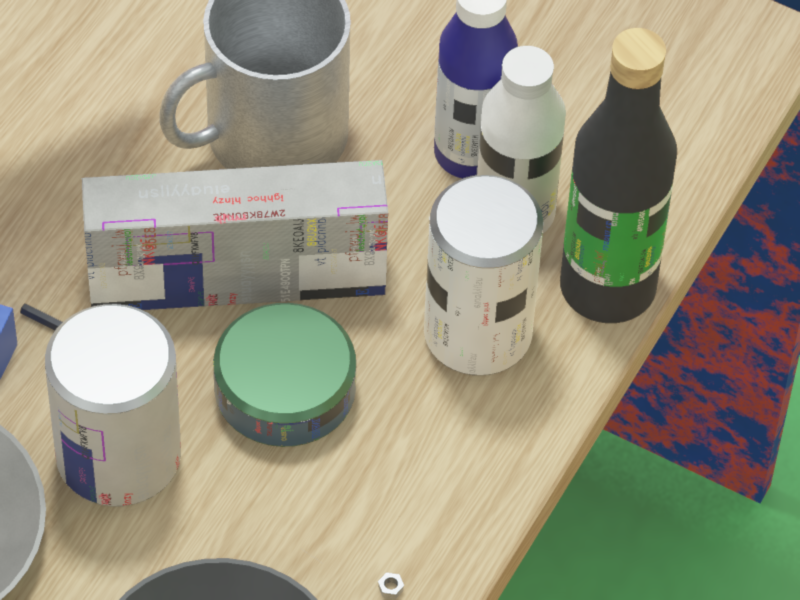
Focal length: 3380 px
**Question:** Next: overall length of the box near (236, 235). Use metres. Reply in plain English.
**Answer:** Measured along its longest side, the box near (236, 235) is about 0.2 metres.

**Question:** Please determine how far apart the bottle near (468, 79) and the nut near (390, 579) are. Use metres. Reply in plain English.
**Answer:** The estimated distance from the nut near (390, 579) to the bottle near (468, 79) is 0.3 metres.

